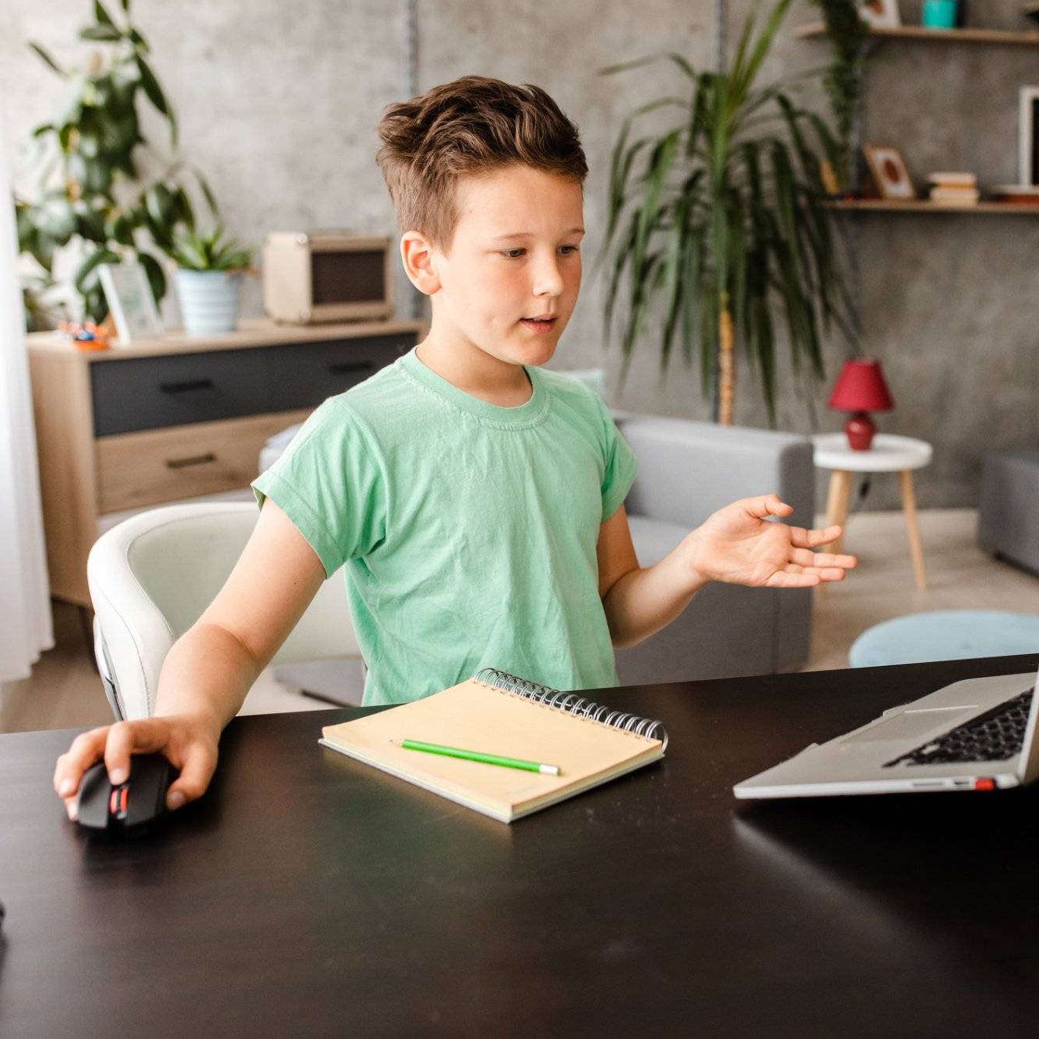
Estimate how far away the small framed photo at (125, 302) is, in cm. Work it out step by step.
Edge pixels: (119, 263), (143, 339)
Real size across the line of sight ≈ 21.6 cm
Apparent size = sqrt((143 - 119)^2 + (339 - 263)^2) = 80 px
Focal length ≈ 1330 px
Depth = focal length * real size / apparent size = 1330 * 21.6 / 80 = 359.1 cm
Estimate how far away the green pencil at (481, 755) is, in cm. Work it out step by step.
Edge pixels: (401, 743), (560, 772)
Real size across the line of sight ≈ 11.8 cm
Apparent size = sqrt((560 - 401)^2 + (772 - 743)^2) = 162 px
Depth = focal length * real size / apparent size = 1330 * 11.8 / 162 = 96.9 cm
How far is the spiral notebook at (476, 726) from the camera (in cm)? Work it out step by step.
Edge pixels: (320, 739), (666, 748)
Real size across the line of sight ≈ 26.3 cm
Apparent size = sqrt((666 - 320)^2 + (748 - 739)^2) = 346 px
Depth = focal length * real size / apparent size = 1330 * 26.3 / 346 = 101.1 cm
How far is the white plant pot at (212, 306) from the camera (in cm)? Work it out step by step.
Edge pixels: (208, 270), (208, 336)
Real size across the line of sight ≈ 18.5 cm
Apparent size = 336 - 270 = 66 px
Depth = focal length * real size / apparent size = 1330 * 18.5 / 66 = 372.8 cm
